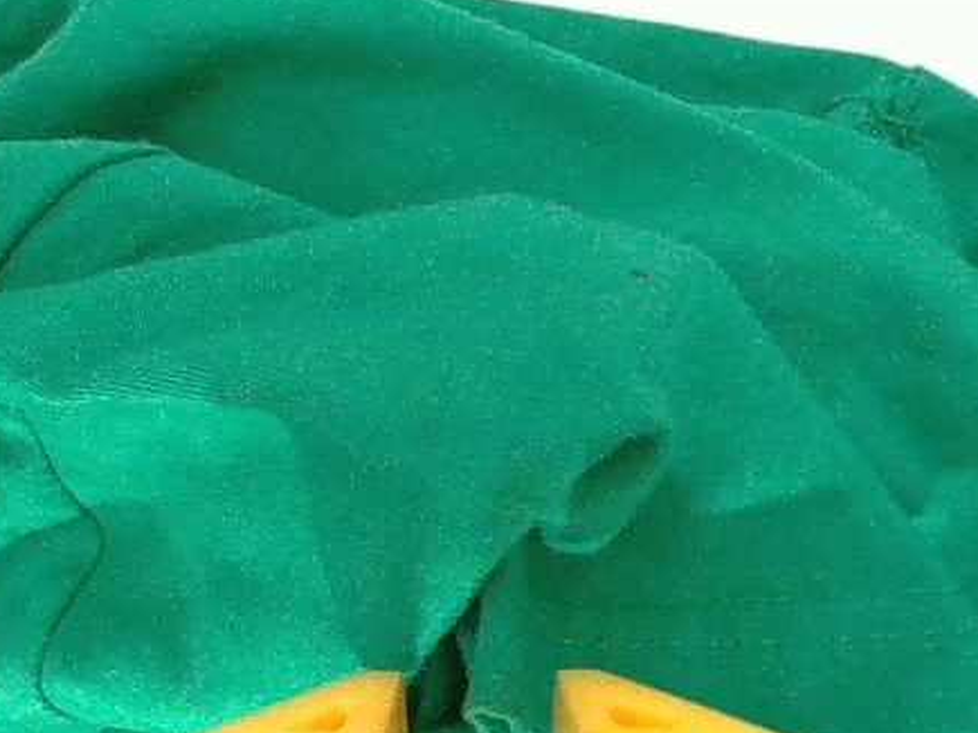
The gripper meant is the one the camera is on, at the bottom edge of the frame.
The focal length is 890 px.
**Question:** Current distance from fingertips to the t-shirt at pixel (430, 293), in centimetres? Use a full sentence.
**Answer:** Distance from the claw tips to the t-shirt at pixel (430, 293) is estimated at 5.0 cm.

